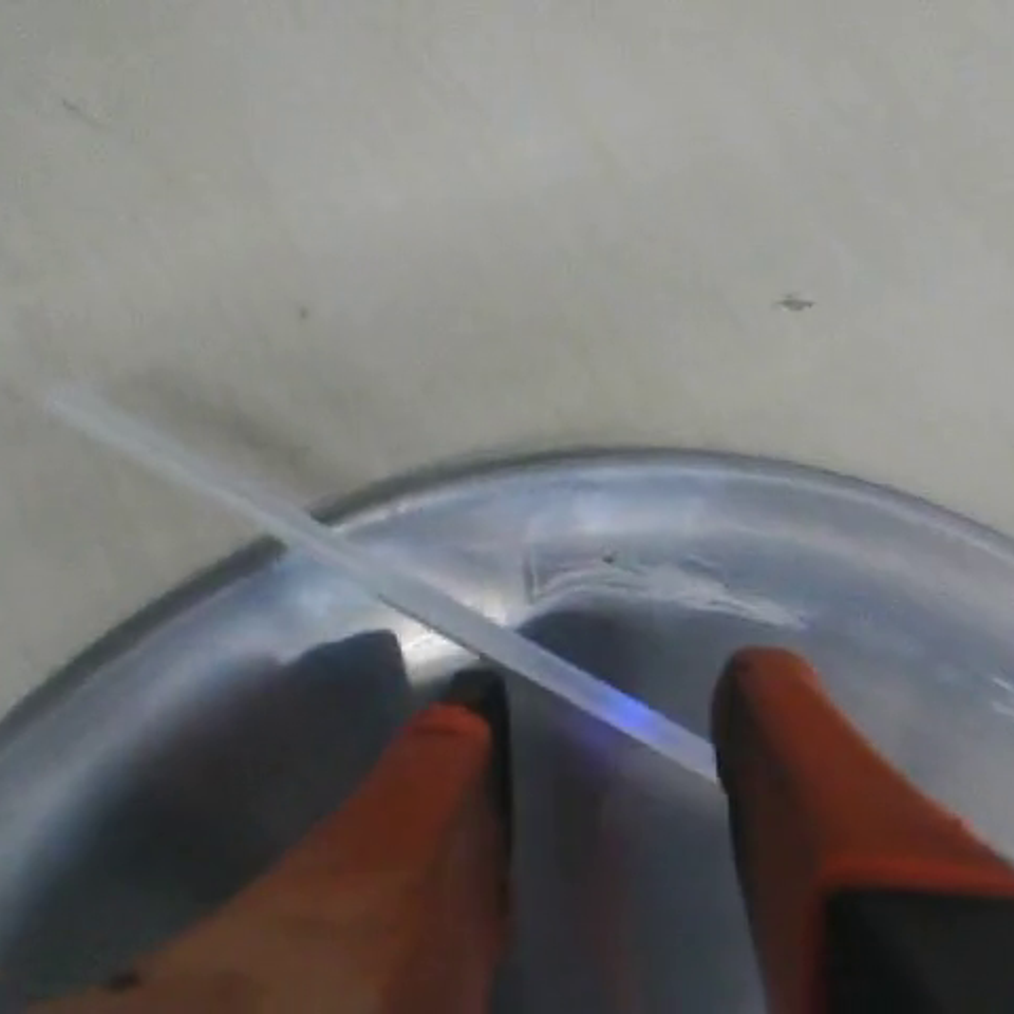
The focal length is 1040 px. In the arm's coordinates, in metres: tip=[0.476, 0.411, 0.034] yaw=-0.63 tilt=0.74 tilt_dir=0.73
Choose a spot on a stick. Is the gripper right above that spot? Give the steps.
Stick: at (362, 571)
Where the gripper would land: (565, 782)
Offset right in the image ≈ -0.033 m
Offset up in the image ≈ 0.029 m
Image right, in the arm's axes = (cos(yaw), sin(yaw)) = (cos(-0.63), sin(-0.63)) = (0.808, -0.589)
Image up, in the arm's axes = (-sin(yaw), cos(yaw)) = (0.589, 0.808)
Move = offset right * image right + offset up * image up = -0.033 * (0.808, -0.589) + 0.029 * (0.589, 0.808) = (-0.010, 0.043) m
Goal = tip + move = (0.476, 0.411) + (-0.010, 0.043) = (0.466, 0.454) m
Length of the move = sqrt((-0.010)^2 + 0.043^2) = 0.044 m
Lined up (within 0.02 m)? 0.044 >= 0.02, so no
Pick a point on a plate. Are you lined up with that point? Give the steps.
Plate: at (888, 571)
Where the gripper would land: (565, 782)
Offset right in the image ≈ 0.054 m
Offset up in the image ≈ 0.036 m
Image right, in the arm's axes = (cos(yaw), sin(yaw)) = (cos(-0.63), sin(-0.63)) = (0.808, -0.589)
Image up, in the arm's axes = (-sin(yaw), cos(yaw)) = (0.589, 0.808)
Move = offset right * image right + offset up * image up = 0.054 * (0.808, -0.589) + 0.036 * (0.589, 0.808) = (0.065, -0.003) m
Goal = tip + move = (0.476, 0.411) + (0.065, -0.003) = (0.541, 0.408) m
Length of the move = sqrt(0.065^2 + (-0.003)^2) = 0.065 m
Lined up (within 0.02 m)? 0.065 >= 0.02, so no
